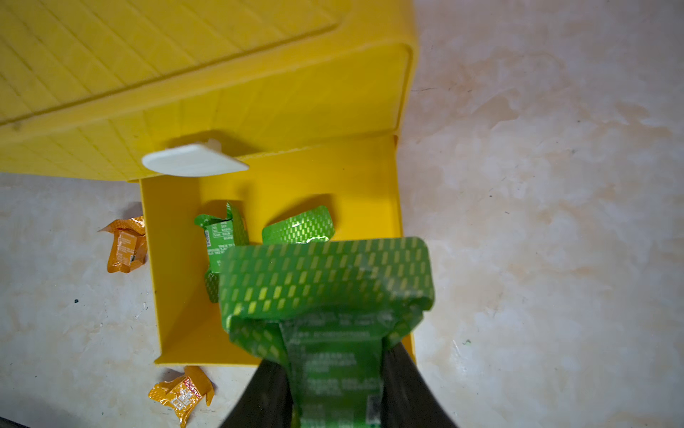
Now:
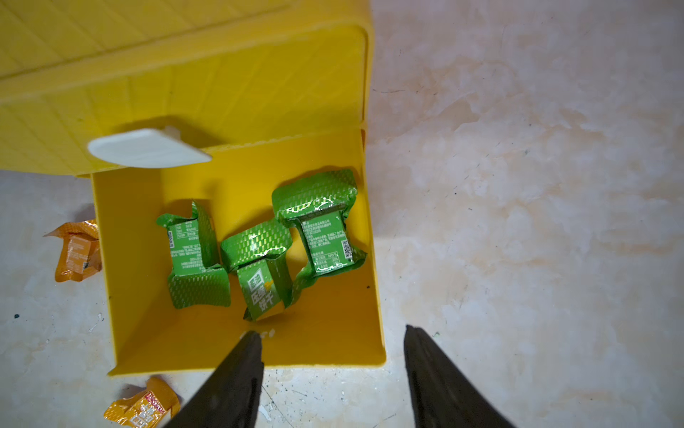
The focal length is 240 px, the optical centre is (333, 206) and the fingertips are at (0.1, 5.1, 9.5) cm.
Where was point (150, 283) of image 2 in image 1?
[188, 278]
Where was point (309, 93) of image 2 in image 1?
[345, 106]
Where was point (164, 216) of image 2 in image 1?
[201, 216]
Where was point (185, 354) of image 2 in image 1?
[220, 349]
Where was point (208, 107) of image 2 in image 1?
[249, 121]
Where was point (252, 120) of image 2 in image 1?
[290, 130]
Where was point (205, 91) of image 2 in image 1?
[249, 107]
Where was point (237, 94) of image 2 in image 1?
[278, 108]
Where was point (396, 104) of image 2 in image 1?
[426, 102]
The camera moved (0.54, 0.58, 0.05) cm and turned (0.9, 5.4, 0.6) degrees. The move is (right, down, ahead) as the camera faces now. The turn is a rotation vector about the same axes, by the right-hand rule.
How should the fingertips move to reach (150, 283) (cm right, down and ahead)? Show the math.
Same point in image 1: (188, 278)
Lens distortion: small
Without the rotation = (188, 278) rotated by (-0.9, -5.4, -0.6) degrees = (155, 289)
Shift in y = 289 − 283 = 6 px, too small to triangulate
Estimated depth ≈ 19.5 cm
Right of the camera ≈ -14.9 cm
Down from the camera ≈ 5.8 cm
From the fingertips = (right, down, depth) − fingertips = (-14.9, 5.8, 19.5) − (0.1, 5.1, 9.5) = (-15.0, 0.7, 10.0) cm
Would the fingertips close on that exact spot? no
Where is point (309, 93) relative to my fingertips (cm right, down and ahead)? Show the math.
Same point in image 1: (345, 106)
Lens distortion: small
Without the rotation = (345, 106) rotated by (-0.9, -5.4, -0.6) degrees = (321, 110)
Shift in y = 110 − 93 = 17 px
Pixels from centre = 110 − 206 = -96 px
Depth = (focal length × move down − pixels from centre × move ahead) / shift = (240 × 0.58 − (-96) × 0.05) / 17 = (139.2 − (-4.8)) / 17 = 144 / 17 = 8.5 cm
Right of the camera ≈ -0.9 cm
Down from the camera ≈ -3.7 cm
From the fingertips = (right, down, depth) − fingertips = (-0.9, -3.7, 8.5) − (0.1, 5.1, 9.5) = (-1.0, -8.8, -1.0) cm
Would the fingertips close on that exact spot? no
